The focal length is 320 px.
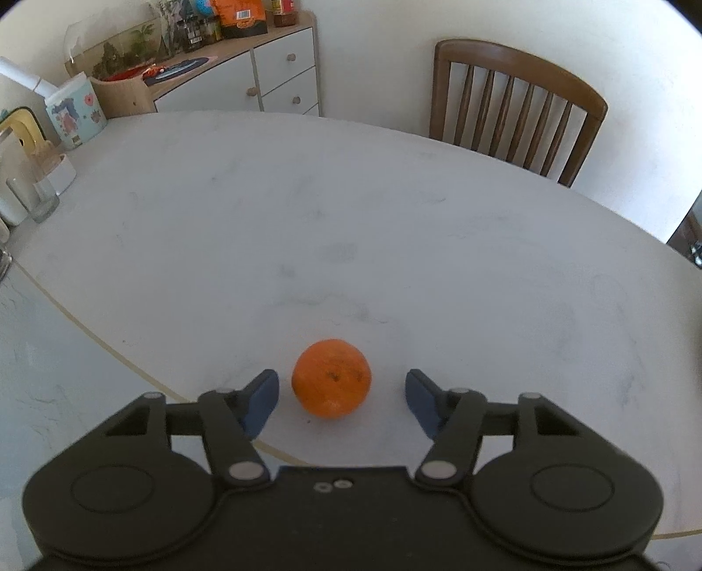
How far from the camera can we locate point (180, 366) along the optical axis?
175mm

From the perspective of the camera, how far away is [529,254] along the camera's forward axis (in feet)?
0.700

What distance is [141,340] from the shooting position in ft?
0.608

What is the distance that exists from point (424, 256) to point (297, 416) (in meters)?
0.129

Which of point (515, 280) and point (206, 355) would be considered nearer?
point (206, 355)

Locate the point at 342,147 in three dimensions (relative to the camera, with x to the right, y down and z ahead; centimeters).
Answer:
(-0.1, -14.5, 29.0)

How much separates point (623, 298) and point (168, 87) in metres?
0.688

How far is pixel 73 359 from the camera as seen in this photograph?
0.176 m

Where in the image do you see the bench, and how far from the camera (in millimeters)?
(395,229), 228 millimeters

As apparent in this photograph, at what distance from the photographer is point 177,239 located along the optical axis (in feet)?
0.766

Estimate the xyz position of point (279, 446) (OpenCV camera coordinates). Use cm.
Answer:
(-3.2, 7.3, 15.1)

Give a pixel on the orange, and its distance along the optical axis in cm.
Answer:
(331, 378), 14.1 cm

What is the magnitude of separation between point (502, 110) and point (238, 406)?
36.48 inches

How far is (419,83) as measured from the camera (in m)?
0.770

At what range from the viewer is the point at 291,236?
22.8 centimetres

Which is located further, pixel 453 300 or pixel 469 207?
pixel 469 207

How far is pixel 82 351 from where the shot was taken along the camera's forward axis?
18.0 cm

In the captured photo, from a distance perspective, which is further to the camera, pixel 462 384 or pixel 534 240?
pixel 534 240

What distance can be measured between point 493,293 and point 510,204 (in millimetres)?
99
